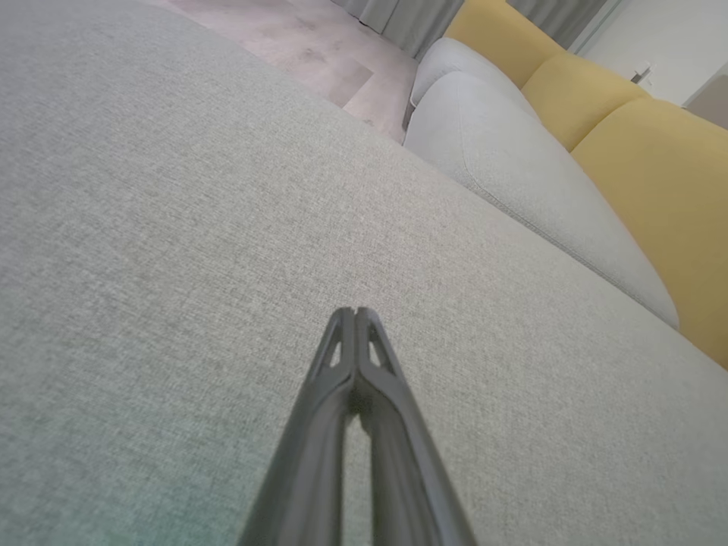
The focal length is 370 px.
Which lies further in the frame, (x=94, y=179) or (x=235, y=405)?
(x=94, y=179)

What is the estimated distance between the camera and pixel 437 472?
0.060 meters

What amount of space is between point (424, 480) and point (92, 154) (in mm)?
186

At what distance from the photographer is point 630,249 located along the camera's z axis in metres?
0.760

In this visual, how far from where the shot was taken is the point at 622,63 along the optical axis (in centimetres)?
218.8

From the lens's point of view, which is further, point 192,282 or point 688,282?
point 688,282

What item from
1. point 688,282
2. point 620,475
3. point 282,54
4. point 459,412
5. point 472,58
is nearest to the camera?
point 459,412

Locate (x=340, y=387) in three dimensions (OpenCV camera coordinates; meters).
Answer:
(-0.005, 0.023, 0.075)

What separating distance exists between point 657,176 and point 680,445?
1075 mm

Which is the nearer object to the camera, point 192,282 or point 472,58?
point 192,282

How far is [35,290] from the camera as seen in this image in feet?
0.370

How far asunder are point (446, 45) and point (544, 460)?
7.627ft

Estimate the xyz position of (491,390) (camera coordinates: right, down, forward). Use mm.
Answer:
(65, 60, 189)

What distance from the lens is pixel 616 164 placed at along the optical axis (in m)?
1.244

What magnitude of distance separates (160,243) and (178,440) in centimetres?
7.8

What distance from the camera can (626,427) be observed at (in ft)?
0.749

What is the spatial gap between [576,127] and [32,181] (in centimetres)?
186.9

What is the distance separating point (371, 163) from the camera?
0.301 m

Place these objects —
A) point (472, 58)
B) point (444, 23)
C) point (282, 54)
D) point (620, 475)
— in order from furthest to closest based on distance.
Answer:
1. point (444, 23)
2. point (472, 58)
3. point (282, 54)
4. point (620, 475)

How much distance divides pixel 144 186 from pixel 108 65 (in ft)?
0.379

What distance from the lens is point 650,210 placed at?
1000mm

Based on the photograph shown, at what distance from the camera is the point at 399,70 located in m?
2.618

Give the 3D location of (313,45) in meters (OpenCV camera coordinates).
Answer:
(-0.256, -1.150, 1.903)
